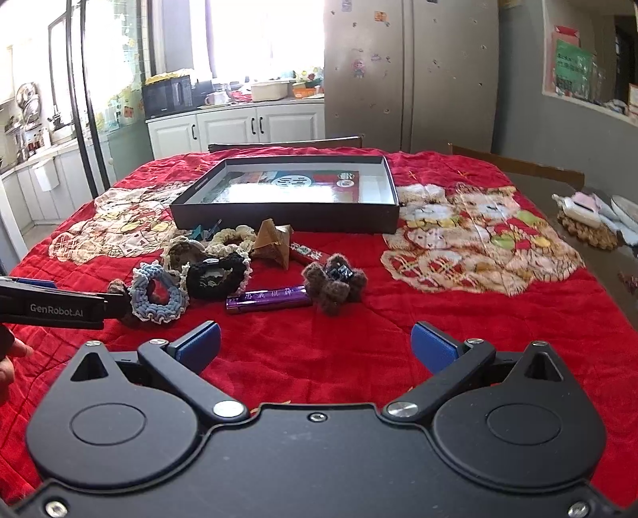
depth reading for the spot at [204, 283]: 282 mm
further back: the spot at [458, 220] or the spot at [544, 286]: The spot at [458, 220]
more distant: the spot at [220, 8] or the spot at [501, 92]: The spot at [220, 8]
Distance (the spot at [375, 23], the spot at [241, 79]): 1242 mm
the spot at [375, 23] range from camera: 1084 mm
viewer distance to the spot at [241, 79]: 1952 mm
